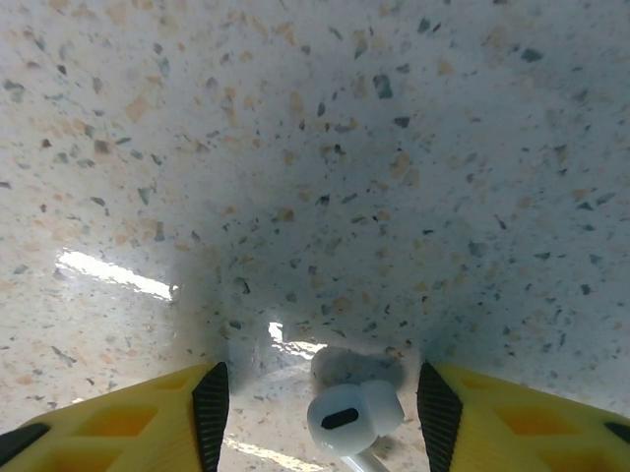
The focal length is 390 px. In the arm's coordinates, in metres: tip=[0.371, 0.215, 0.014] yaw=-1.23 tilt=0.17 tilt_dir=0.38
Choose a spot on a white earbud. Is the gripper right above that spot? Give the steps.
White earbud: pixel (349, 415)
Where the gripper would land: (322, 382)
Offset right in the image ≈ 0.006 m
Offset up in the image ≈ -0.004 m
Image right, in the arm's axes = (cos(yaw), sin(yaw)) = (cos(-1.23), sin(-1.23)) = (0.334, -0.942)
Image up, in the arm's axes = (-sin(yaw), cos(yaw)) = (0.942, 0.334)
Move = offset right · image right + offset up · image up = 0.006 · (0.334, -0.942) + (-0.004) · (0.942, 0.334) = (-0.002, -0.007) m
Target = tip + move = (0.371, 0.215) + (-0.002, -0.007) = (0.369, 0.208) m
Distance to move = √((-0.002)² + (-0.007)²) = 0.007 m
Lined up (within 0.02 m)? 0.007 < 0.02, so yes
